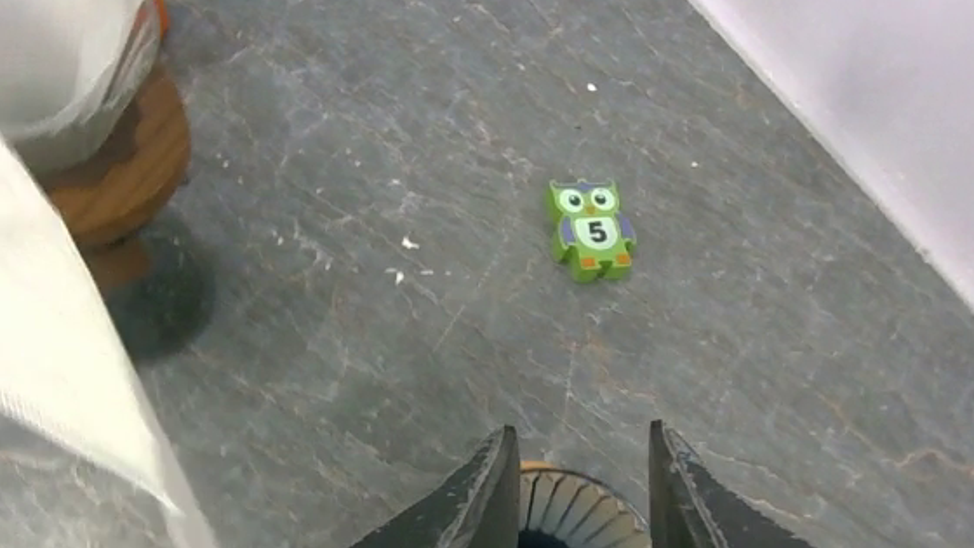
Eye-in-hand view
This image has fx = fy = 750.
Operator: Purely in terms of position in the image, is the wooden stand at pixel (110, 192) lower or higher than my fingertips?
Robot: Higher.
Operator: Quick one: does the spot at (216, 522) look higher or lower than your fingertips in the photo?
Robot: Lower.
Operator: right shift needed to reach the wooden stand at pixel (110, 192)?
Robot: No.
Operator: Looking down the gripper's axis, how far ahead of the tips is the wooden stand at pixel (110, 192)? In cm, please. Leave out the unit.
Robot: 14.6
